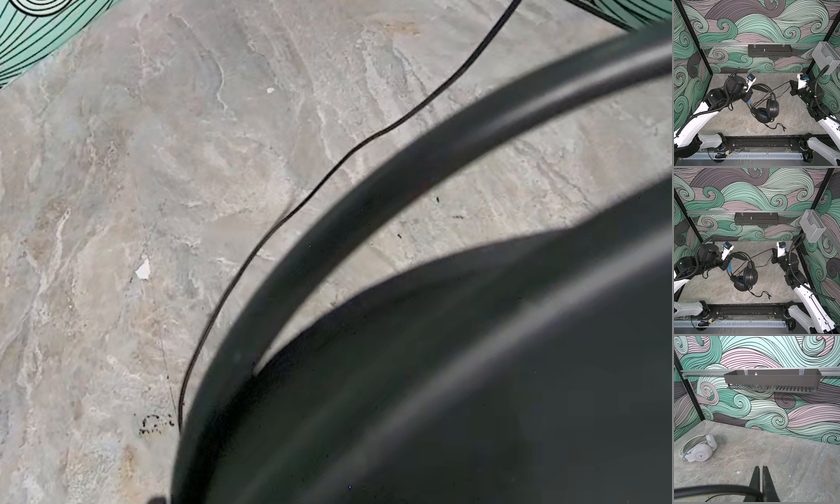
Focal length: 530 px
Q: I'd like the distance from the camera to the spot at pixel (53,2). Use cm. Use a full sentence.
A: The spot at pixel (53,2) appears at a camera distance of 58.3 cm.
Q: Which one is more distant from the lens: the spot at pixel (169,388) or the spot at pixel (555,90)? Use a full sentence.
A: Comparing the spot at pixel (555,90) and the spot at pixel (169,388), the more distant object is the spot at pixel (169,388).
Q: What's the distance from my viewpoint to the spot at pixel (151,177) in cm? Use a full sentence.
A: The depth at the spot at pixel (151,177) is 54.4 cm.
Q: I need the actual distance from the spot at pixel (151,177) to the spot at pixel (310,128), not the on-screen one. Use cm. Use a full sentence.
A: The distance of the spot at pixel (151,177) from the spot at pixel (310,128) is about 18.2 cm.
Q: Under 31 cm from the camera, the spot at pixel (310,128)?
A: no
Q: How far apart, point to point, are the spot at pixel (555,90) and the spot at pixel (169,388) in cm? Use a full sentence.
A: Measured in 3D, the distance from the spot at pixel (555,90) to the spot at pixel (169,388) is 45.0 cm.
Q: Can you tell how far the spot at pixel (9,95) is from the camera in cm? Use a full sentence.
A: The depth of the spot at pixel (9,95) is 56.4 cm.
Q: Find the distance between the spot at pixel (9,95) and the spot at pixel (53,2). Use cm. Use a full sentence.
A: The spot at pixel (9,95) and the spot at pixel (53,2) are 12.5 cm apart.
